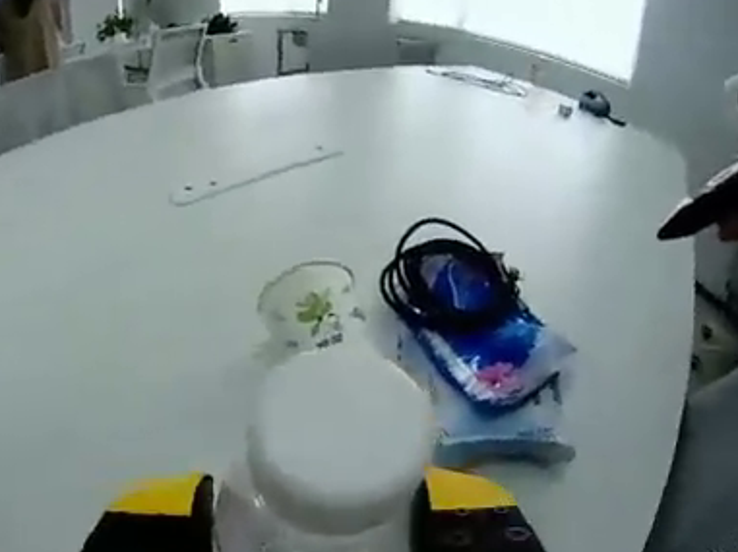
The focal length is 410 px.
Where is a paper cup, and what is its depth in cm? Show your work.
Position in the image: (307, 308)
Endpoints: (262, 318), (355, 294)
Apparent size = √((355 − 262)² + (318 − 294)²) = 96 px
Real size ≈ 6.5 cm
Distance from the camera = focal length × real size / apparent size = 410 × 6.5 / 96 = 27.8 cm
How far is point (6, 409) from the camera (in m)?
0.243
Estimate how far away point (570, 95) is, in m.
1.869
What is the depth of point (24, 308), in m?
0.330
